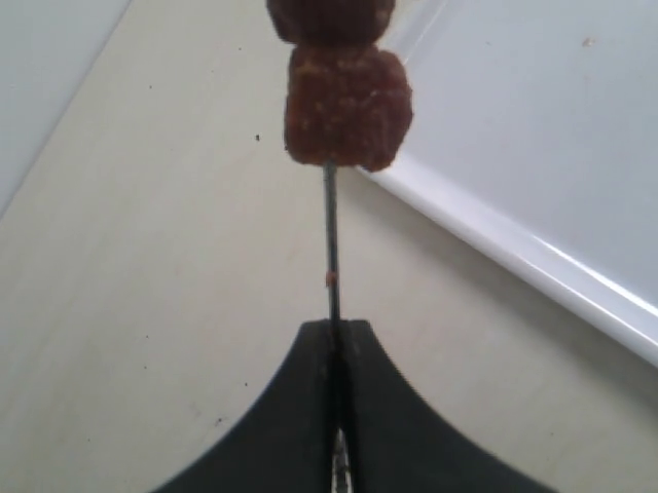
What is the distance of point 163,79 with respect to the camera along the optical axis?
0.318 m

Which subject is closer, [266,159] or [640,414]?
[640,414]

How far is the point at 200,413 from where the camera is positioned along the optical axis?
25.0 centimetres

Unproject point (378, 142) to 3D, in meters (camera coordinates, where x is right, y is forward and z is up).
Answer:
(0.010, 0.099, 0.016)

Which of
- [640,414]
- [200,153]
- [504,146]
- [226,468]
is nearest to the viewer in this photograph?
[226,468]

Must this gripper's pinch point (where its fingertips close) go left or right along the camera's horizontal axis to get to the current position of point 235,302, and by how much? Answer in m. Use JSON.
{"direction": "left", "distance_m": 0.048}

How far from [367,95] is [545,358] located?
143mm

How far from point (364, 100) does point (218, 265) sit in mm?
188

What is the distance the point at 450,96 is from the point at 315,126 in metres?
0.152

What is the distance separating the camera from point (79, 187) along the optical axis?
329 millimetres

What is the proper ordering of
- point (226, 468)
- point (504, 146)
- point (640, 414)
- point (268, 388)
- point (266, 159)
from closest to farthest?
1. point (226, 468)
2. point (268, 388)
3. point (640, 414)
4. point (504, 146)
5. point (266, 159)

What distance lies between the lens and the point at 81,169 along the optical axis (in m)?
0.332

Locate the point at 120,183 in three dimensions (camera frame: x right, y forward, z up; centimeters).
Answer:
(-12.7, 31.3, 2.5)

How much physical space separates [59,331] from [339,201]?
19.2 centimetres

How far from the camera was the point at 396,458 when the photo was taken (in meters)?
0.065

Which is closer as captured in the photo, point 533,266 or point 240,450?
point 240,450

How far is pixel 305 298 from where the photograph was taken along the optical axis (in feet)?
0.789

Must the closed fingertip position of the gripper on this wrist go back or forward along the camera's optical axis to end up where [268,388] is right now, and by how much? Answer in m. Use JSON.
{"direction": "back", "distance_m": 0.033}

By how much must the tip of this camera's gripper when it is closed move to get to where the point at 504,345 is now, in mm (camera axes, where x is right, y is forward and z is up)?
(68, 80, -16)

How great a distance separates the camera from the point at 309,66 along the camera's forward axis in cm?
9.5

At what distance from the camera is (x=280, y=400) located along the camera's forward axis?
8.2 centimetres

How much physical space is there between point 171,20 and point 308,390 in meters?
0.306

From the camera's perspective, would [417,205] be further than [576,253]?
Yes

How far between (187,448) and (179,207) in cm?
12.6

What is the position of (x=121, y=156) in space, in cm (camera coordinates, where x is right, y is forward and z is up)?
(-12.8, 31.8, 4.2)

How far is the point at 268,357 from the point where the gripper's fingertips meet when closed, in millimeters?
130

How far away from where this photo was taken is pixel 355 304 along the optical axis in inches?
9.03
